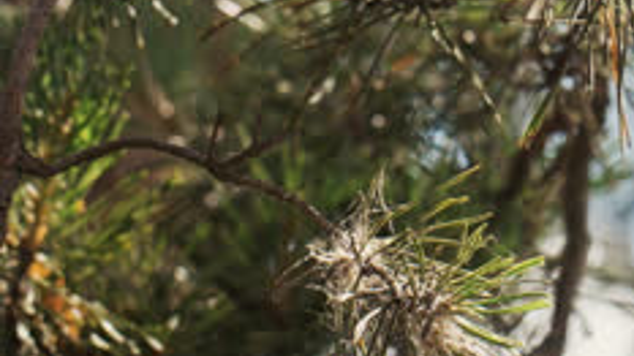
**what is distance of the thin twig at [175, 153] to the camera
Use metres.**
0.895 m

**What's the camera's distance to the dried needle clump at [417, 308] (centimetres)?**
86.2 cm

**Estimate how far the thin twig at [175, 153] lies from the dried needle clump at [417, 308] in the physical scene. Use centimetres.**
11.2 cm

